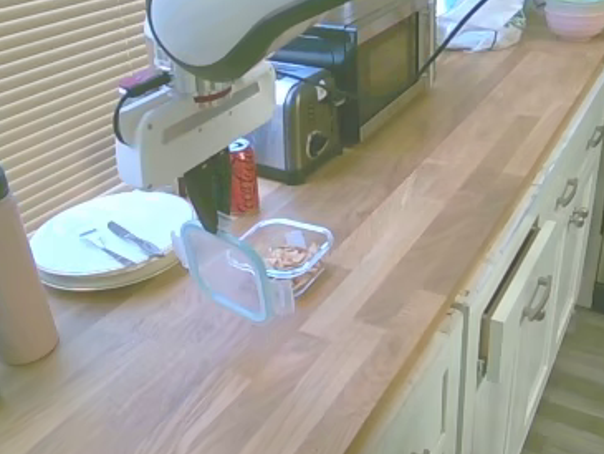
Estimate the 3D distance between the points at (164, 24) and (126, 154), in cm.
16.7
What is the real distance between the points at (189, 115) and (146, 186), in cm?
7.8
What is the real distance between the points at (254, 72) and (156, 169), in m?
0.142
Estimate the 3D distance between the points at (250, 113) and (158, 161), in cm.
13.1
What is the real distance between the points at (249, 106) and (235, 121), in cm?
2.4
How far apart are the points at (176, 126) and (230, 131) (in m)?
0.077
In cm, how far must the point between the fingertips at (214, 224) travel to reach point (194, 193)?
5.1
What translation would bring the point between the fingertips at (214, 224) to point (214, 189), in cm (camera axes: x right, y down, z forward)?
0.6, -3.8, -3.6
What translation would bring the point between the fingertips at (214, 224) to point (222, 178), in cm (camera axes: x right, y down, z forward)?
1.3, -5.1, -3.0
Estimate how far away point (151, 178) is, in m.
0.587
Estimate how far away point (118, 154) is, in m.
0.585
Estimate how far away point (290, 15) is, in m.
0.424
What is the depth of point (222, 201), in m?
0.699
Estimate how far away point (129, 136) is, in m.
0.568
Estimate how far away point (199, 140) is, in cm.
62.7
